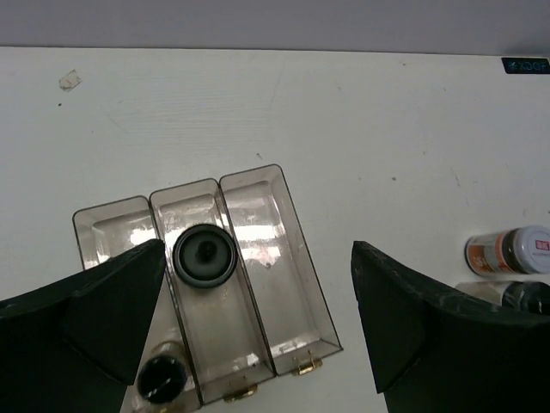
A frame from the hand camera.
How far away does pixel (x=213, y=18) sit from the point where this was shot, in centimeters? Leave out the unit.
44.5
What's the distance from my viewpoint to pixel (x=412, y=233), in centimeters? Leave out the unit.
49.2
For pixel (x=77, y=52) and pixel (x=127, y=303), which is farther from the camera?
pixel (x=77, y=52)
How far is pixel (x=73, y=391) from me, looking through this camera, in centimeters? Leave out the unit.
8.2
Is pixel (x=354, y=231) nearer than 100 cm to the camera or not?
yes
Give me the depth of pixel (x=92, y=336). (in centimeters) Leave out the unit.
9.0
